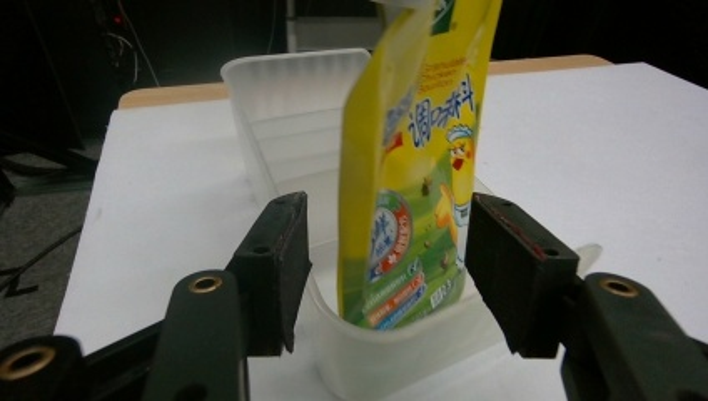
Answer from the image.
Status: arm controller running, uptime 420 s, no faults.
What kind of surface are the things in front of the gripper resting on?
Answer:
A white tabletop
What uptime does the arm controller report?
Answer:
The arm controller reports an uptime of 420 s.
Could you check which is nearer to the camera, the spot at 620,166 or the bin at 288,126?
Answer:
The bin at 288,126, it seems.
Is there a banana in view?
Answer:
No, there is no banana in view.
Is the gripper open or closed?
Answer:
It is open.
